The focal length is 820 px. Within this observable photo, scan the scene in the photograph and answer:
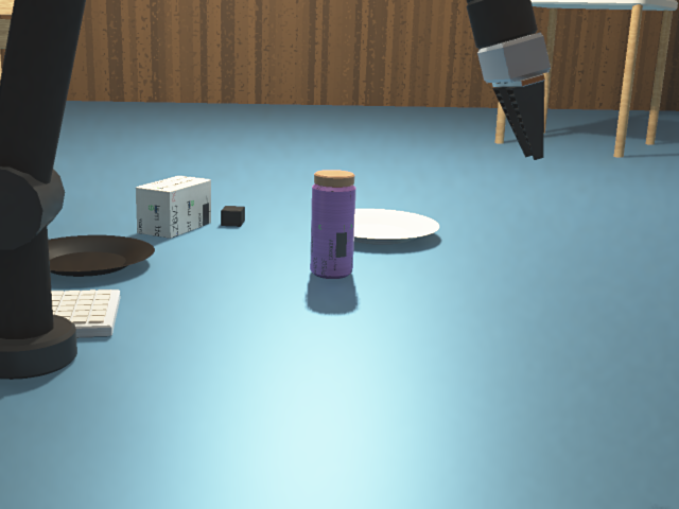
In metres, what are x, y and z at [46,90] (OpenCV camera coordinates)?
(-0.271, -0.152, 0.758)

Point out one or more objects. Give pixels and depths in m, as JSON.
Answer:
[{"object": "block", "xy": [232, 215], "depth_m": 1.428}, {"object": "jar", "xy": [332, 224], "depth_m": 1.131}, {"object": "box", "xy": [173, 206], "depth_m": 1.337}, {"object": "plate", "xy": [390, 226], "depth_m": 1.458}]

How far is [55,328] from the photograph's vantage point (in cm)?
84.9

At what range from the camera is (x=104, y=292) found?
3.345ft

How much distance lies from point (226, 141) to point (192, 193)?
1.079 meters

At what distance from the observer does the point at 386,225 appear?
57.68 inches

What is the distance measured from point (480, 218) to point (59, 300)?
2.762ft

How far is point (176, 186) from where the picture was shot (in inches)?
53.77

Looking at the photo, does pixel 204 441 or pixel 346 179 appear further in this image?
pixel 346 179

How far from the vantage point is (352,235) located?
115.5 cm

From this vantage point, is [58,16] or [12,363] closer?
[58,16]

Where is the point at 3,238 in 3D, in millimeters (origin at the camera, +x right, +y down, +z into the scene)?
(-317, -16, 774)

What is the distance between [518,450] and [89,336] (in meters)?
0.490

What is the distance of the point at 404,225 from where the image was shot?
145.5cm

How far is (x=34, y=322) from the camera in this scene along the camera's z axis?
2.687 feet

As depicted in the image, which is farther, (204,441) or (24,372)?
(24,372)

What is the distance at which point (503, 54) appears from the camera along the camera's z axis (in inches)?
29.86

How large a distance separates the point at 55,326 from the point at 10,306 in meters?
0.060
